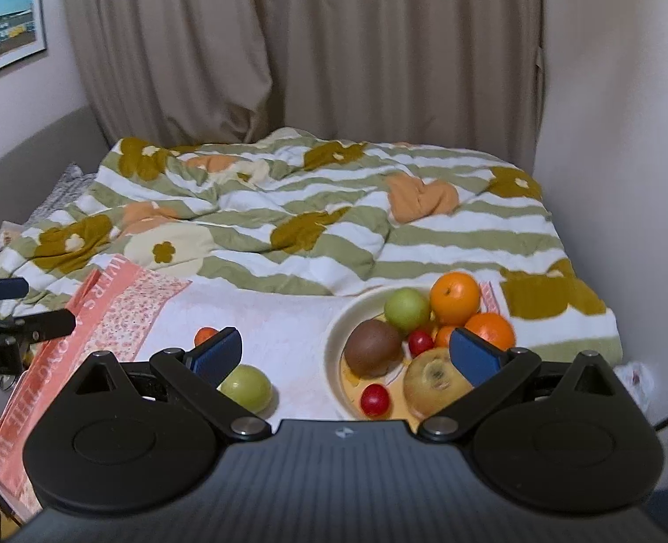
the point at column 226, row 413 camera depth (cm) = 6
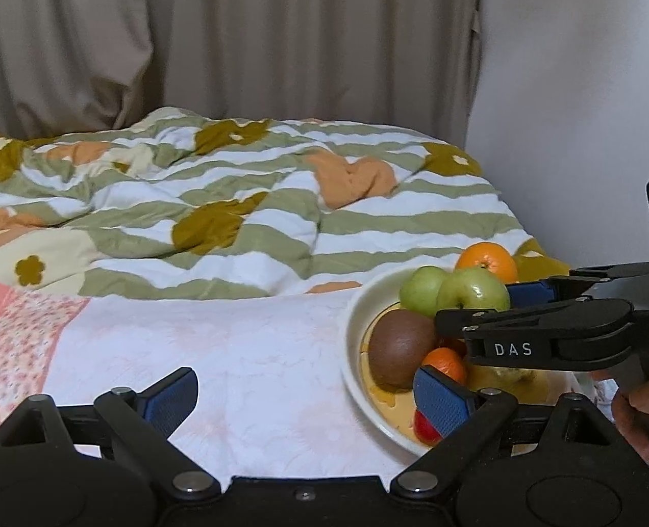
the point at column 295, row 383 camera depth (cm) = 29
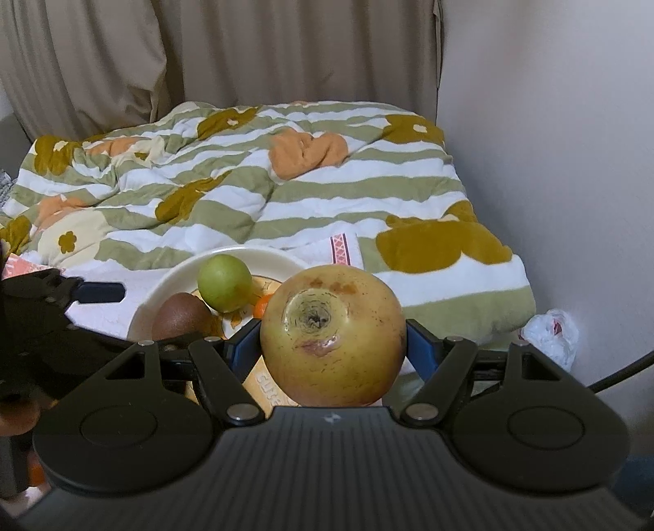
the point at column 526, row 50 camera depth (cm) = 50
